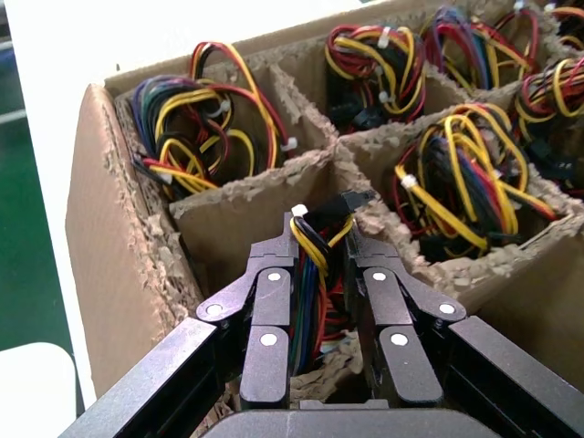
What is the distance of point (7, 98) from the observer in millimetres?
1443

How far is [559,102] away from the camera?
8.73 inches

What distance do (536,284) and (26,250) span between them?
1.321 m

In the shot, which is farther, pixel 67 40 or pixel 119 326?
pixel 67 40

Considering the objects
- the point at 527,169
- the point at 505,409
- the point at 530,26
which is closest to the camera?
the point at 505,409

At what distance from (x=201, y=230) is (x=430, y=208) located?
11.0 cm

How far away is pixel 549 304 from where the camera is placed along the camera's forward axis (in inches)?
8.54

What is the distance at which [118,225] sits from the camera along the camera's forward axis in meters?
0.168

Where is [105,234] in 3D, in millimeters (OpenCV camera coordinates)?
(-85, 7, 181)

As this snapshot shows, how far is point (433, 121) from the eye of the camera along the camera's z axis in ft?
0.721

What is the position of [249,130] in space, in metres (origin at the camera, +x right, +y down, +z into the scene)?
(-0.025, -0.053, 0.239)

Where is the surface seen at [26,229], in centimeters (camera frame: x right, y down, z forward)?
(-80.9, 3.2, 119.8)

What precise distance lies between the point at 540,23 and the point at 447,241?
0.188 m

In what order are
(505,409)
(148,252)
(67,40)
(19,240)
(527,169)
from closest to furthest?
(505,409), (148,252), (527,169), (67,40), (19,240)

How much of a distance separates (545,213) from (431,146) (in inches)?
2.52

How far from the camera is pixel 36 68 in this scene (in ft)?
1.987

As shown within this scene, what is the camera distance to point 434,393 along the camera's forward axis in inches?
2.87

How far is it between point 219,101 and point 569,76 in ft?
0.634

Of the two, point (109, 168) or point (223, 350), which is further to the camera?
point (109, 168)

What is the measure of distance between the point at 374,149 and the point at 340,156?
22 mm

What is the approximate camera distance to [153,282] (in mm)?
147

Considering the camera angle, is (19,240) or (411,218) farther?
(19,240)

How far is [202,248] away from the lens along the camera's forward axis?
204 mm
